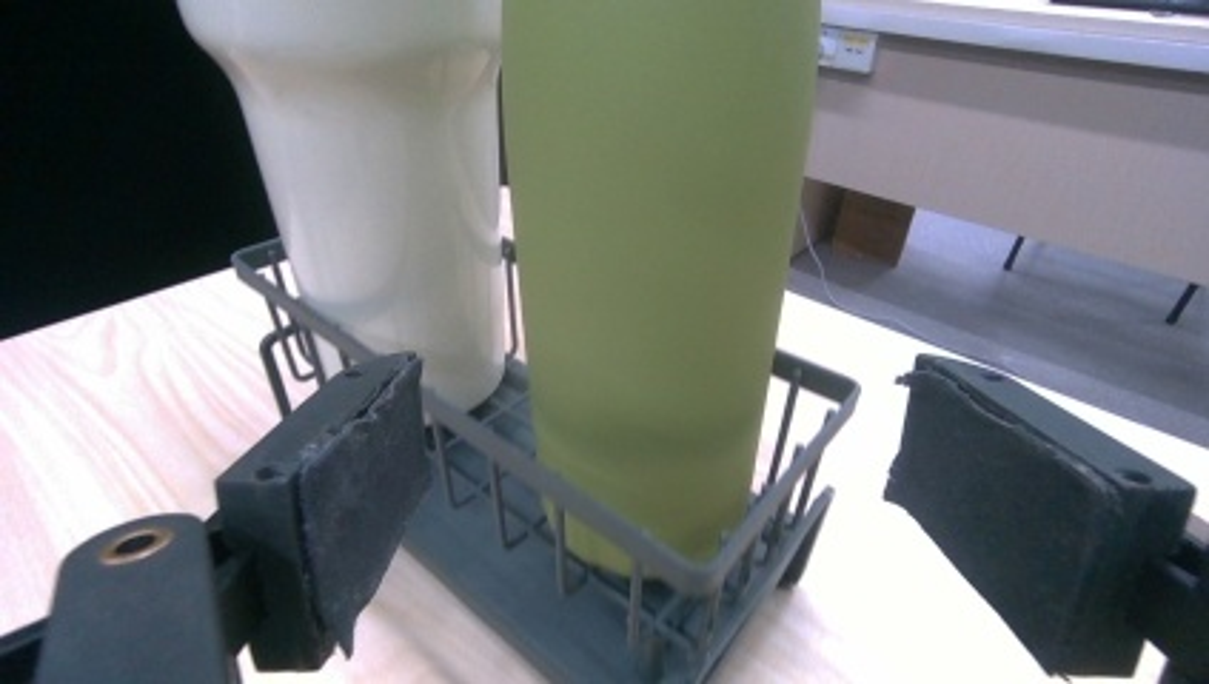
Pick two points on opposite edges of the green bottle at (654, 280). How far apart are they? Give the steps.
True size ~ 6.0 cm
Edges: (523, 280), (782, 280)
Size in the image = 782 - 523 = 259 px
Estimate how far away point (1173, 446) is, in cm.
32.7
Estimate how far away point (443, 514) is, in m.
0.250
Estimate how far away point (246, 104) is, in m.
0.186
